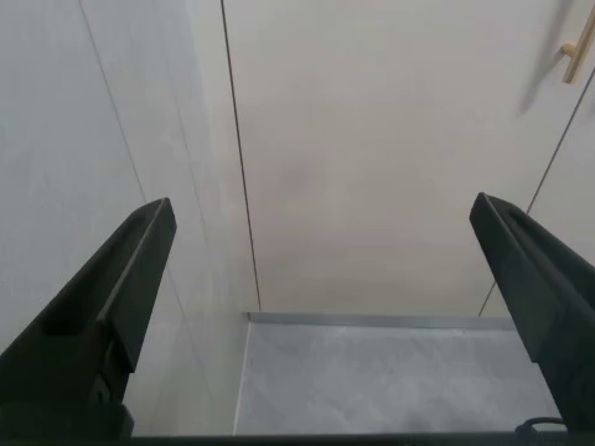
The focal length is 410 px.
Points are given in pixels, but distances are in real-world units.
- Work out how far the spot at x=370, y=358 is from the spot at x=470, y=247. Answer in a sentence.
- The distance from the spot at x=370, y=358 to the spot at x=470, y=247 is 30.0cm.
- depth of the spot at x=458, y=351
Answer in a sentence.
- The camera sees the spot at x=458, y=351 at a depth of 79.9cm.
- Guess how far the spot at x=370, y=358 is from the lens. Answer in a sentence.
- From where the picture was taken, the spot at x=370, y=358 is about 78.6cm away.
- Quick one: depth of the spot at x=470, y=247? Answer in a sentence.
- The estimated depth of the spot at x=470, y=247 from the camera is 64.0cm.
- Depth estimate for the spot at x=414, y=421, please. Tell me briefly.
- The spot at x=414, y=421 appears at a camera distance of 71.3cm.
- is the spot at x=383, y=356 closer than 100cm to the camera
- Yes
